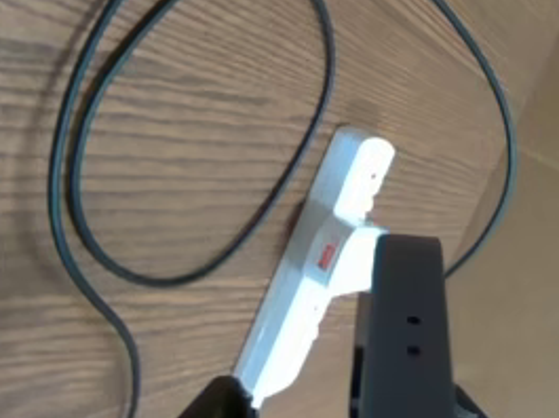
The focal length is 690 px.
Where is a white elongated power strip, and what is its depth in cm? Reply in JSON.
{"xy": [323, 271], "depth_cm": 45.5}
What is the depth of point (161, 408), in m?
0.443
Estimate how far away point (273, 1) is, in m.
0.363
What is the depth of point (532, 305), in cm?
79.0
